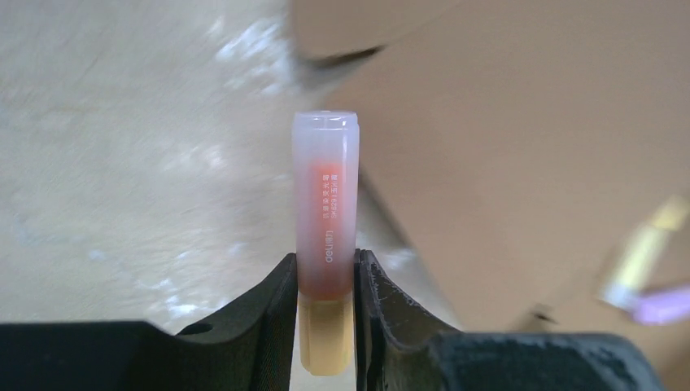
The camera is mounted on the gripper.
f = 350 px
[request] How far away does the translucent orange plastic highlighter located at (325, 204) sit from the point where this was shot?
[reply] ~5.0 inches.
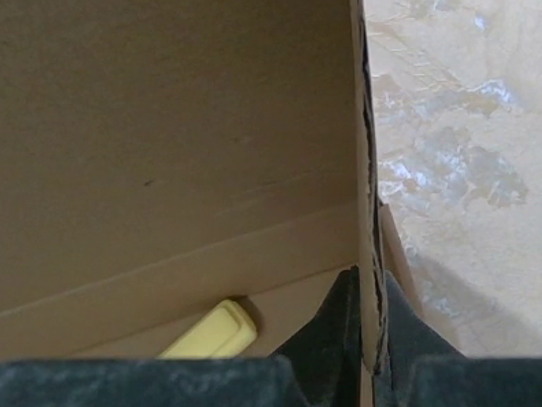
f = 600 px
[request] How far away does the yellow stick located at (211, 330) sit from the point where this was shot?
[reply] ~11.2 inches.
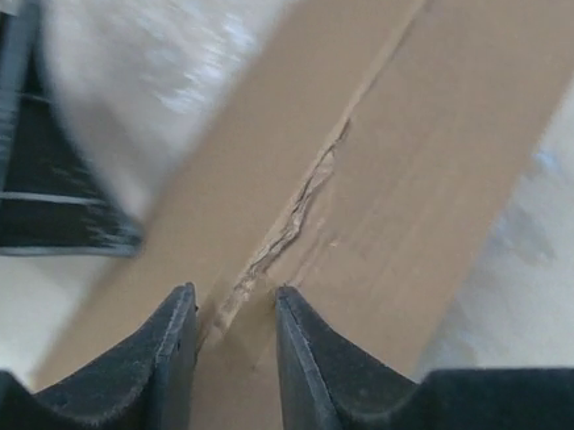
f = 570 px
[request] How far away does the box located at (412, 122) sit from the point where this was shot?
[reply] ~6.4 inches.
